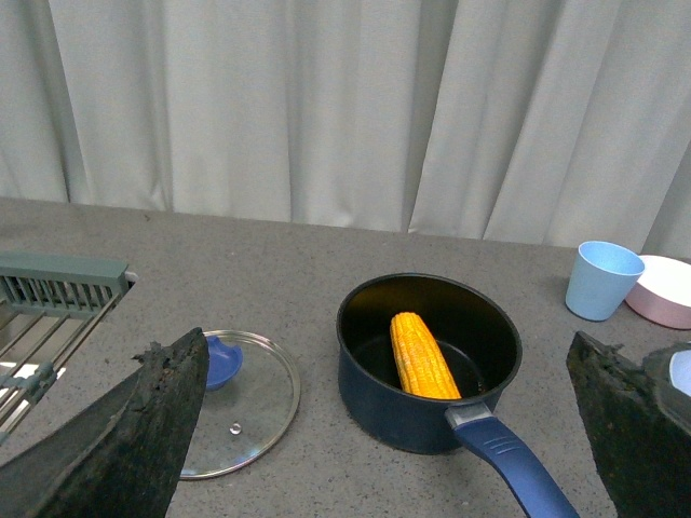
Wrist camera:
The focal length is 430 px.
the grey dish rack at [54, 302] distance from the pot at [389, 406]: 54.3 cm.
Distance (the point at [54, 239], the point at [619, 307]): 83.2 cm.
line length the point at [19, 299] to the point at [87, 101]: 31.1 cm.
